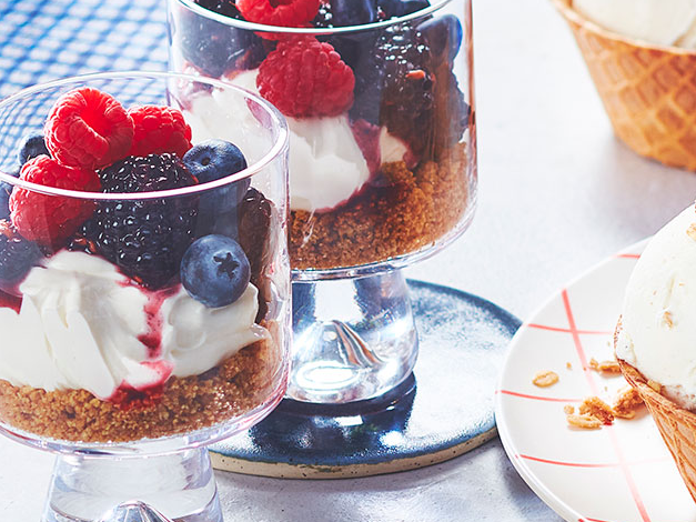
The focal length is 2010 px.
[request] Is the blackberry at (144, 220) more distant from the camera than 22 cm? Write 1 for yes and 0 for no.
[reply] 1
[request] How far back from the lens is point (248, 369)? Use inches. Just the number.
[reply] 19.7
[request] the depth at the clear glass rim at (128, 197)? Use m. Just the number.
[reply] 0.471
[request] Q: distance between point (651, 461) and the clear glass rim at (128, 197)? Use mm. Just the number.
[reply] 175
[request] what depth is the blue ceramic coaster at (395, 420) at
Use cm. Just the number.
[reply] 58.1
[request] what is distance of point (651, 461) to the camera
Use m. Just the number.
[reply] 0.550
